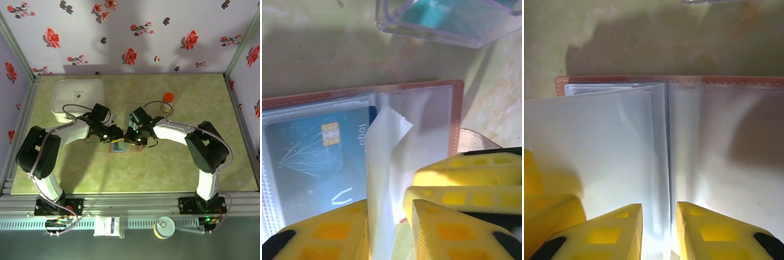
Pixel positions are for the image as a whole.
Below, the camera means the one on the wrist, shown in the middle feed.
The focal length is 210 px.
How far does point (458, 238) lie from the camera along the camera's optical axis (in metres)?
0.062

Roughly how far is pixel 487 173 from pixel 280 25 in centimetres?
12.3

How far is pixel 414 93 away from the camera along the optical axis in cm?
13.2

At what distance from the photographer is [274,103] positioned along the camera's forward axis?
0.301ft

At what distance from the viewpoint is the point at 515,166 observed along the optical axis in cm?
11.0

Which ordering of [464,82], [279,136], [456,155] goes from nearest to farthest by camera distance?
[279,136], [456,155], [464,82]

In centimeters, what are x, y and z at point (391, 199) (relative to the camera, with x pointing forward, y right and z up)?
(14.0, -0.1, -4.6)

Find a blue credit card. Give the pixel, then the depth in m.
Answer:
(320,156), 0.100 m

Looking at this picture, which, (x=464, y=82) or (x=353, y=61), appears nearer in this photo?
(x=353, y=61)

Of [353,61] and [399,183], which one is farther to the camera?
[399,183]

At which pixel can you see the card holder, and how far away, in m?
(455, 108), 0.163 m

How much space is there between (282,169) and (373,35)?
8.2 cm

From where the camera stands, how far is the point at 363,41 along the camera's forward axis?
114 millimetres

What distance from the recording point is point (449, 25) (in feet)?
0.464

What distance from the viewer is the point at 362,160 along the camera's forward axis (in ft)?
0.380

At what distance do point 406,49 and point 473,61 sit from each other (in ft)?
0.253

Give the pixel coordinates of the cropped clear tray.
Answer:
(460, 29)

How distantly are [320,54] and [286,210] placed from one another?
75 mm

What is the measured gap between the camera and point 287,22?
0.294 feet

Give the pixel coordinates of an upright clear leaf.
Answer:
[383, 162]

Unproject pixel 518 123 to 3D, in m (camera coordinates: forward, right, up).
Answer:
(0.281, 0.167, 0.008)
